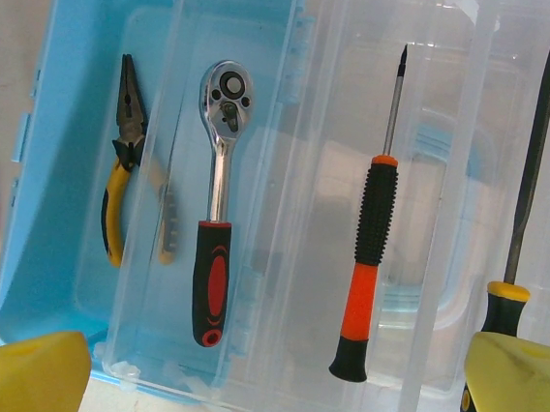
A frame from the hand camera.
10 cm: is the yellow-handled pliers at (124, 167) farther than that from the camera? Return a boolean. True
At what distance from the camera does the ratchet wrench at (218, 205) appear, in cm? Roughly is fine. 20 cm.
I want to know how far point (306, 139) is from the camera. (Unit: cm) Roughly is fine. 28 cm.
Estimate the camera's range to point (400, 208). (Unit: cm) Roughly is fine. 27 cm.
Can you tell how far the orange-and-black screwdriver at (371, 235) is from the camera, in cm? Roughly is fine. 16 cm.
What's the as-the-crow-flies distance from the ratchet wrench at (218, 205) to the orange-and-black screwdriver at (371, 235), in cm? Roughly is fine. 8 cm.
